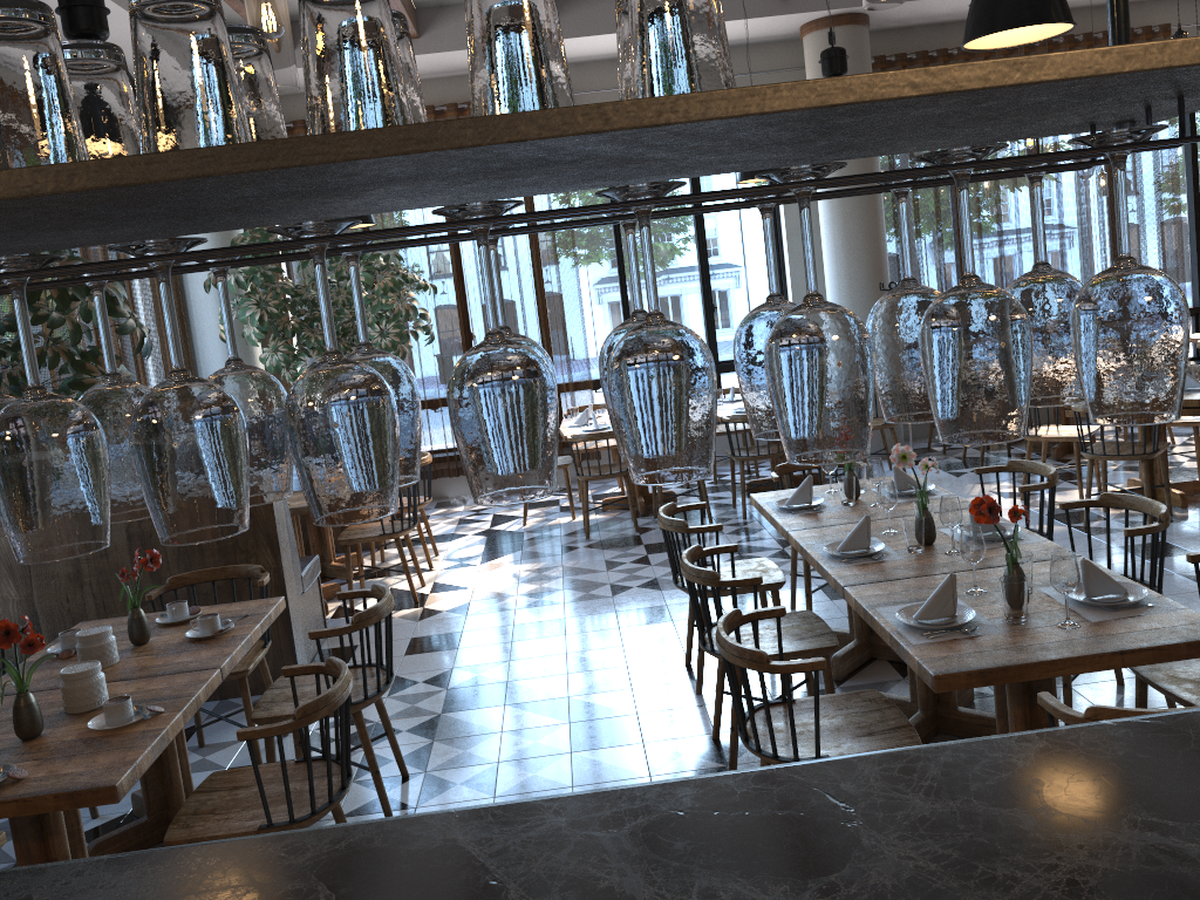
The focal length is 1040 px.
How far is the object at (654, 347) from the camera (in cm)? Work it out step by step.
Edge pixels: (638, 183), (669, 482)
Physical span ≈ 22.2 cm
Apparent span = sqrt((669 - 638)^2 + (482 - 183)^2) = 301 px
Distance from the camera = focal length * physical span / apparent span = 1040 * 22.2 / 301 = 76.7 cm
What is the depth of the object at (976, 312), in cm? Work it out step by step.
Edge pixels: (957, 148), (986, 446)
Physical span ≈ 22.4 cm
Apparent span = sqrt((986 - 957)^2 + (446 - 148)^2) = 299 px
Distance from the camera = focal length * physical span / apparent span = 1040 * 22.4 / 299 = 77.9 cm
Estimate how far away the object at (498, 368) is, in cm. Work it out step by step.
Edge pixels: (491, 200), (510, 502)
Physical span ≈ 22.2 cm
Apparent span = sqrt((510 - 491)^2 + (502 - 200)^2) = 303 px
Distance from the camera = focal length * physical span / apparent span = 1040 * 22.2 / 303 = 76.2 cm
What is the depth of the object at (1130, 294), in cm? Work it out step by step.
Edge pixels: (1111, 131), (1140, 426)
Physical span ≈ 22.3 cm
Apparent span = sqrt((1140 - 1111)^2 + (426 - 131)^2) = 296 px
Distance from the camera = focal length * physical span / apparent span = 1040 * 22.3 / 296 = 78.4 cm
